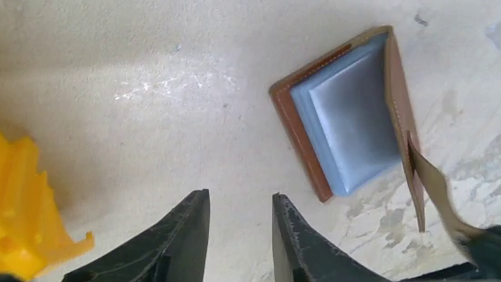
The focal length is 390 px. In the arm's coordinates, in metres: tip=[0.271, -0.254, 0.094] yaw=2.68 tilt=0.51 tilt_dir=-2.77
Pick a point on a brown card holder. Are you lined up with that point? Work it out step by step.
Brown card holder: at (398, 99)
Where the gripper would land: (190, 111)
Gap right in the image ≈ 0.109 m
Gap up in the image ≈ 0.008 m
Image right, in the arm's axes = (cos(yaw), sin(yaw)) = (cos(2.68), sin(2.68)) = (-0.895, 0.445)
Image up, in the arm's axes = (-sin(yaw), cos(yaw)) = (-0.445, -0.895)
Move = gap right × image right + gap up × image up = 0.109 × (-0.895, 0.445) + 0.008 × (-0.445, -0.895) = (-0.101, 0.041) m
Target = tip + move = (0.271, -0.254) + (-0.101, 0.041) = (0.170, -0.213) m
Length of the move = √((-0.101)² + 0.041²) = 0.109 m
Lined up (within 0.02 m)? 0.109 ≥ 0.02, so no
